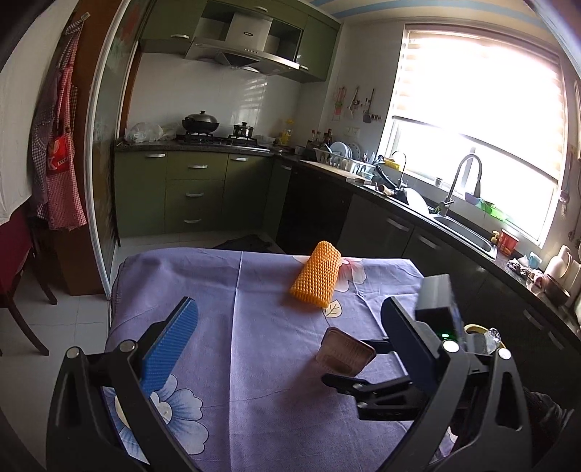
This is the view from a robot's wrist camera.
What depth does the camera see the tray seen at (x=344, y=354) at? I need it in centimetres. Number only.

23.0

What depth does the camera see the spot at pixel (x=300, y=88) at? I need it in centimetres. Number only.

208.0

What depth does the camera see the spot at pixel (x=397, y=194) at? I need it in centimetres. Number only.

110.5

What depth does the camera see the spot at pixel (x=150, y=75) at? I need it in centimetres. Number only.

125.2

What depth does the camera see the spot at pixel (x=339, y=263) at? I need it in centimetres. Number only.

43.6

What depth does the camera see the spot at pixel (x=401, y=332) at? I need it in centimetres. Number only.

8.4

